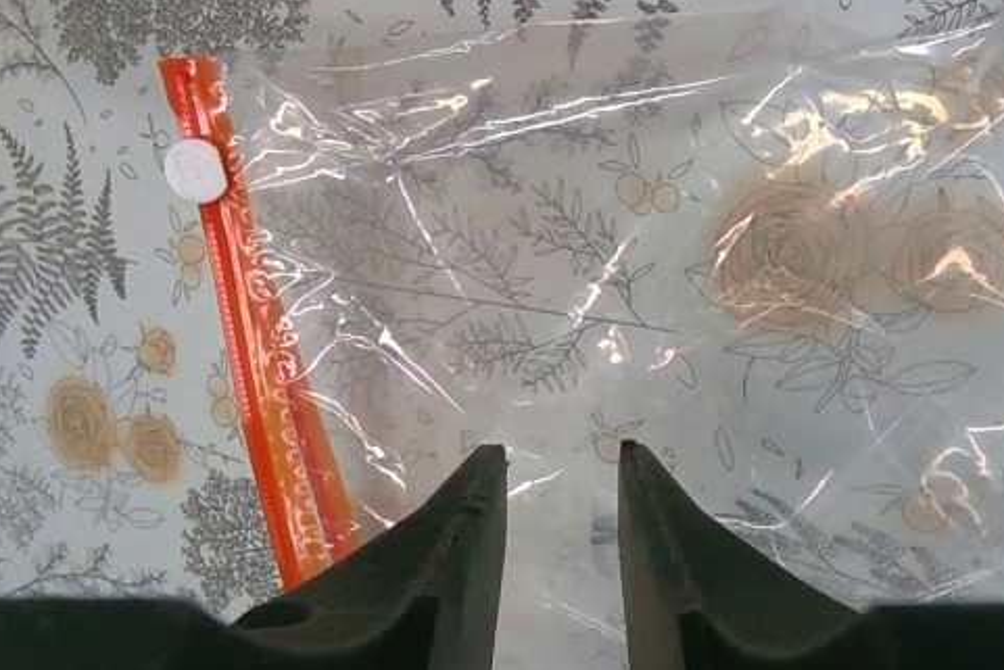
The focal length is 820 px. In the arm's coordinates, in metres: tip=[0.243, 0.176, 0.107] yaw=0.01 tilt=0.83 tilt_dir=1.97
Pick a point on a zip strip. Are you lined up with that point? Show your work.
Zip strip: at (305, 501)
Spot straight below the gripper: (691, 386)
Gap right in the picture ≈ -0.083 m
Gap up in the picture ≈ -0.026 m
Picture right, in the arm's axes = (cos(yaw), sin(yaw)) = (cos(0.01), sin(0.01)) = (1.000, 0.010)
Picture up, in the arm's axes = (-sin(yaw), cos(yaw)) = (-0.010, 1.000)
Move = gap right × picture right + gap up × picture up = -0.083 × (1.000, 0.010) + (-0.026) × (-0.010, 1.000) = (-0.083, -0.027) m
Target = tip + move = (0.243, 0.176) + (-0.083, -0.027) = (0.160, 0.149) m
Length of the move = √((-0.083)² + (-0.027)²) = 0.087 m
Lined up (within 0.02 m)? 0.087 ≥ 0.02, so no
